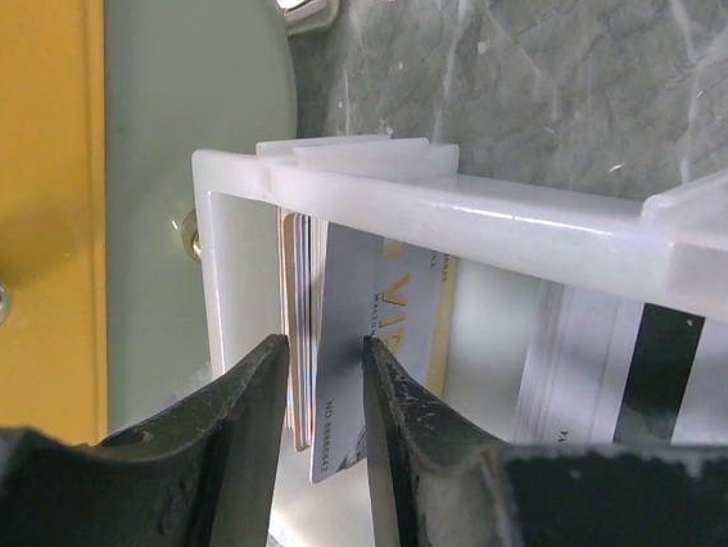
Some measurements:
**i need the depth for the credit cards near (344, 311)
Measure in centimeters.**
~13.4cm

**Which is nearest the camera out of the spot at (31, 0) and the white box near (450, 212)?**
the white box near (450, 212)

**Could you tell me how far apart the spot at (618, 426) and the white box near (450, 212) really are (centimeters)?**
~8.8cm

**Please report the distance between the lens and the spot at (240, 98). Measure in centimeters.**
~16.5cm

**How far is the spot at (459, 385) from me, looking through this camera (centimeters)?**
~18.6cm

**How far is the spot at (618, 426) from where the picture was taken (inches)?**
~5.3in

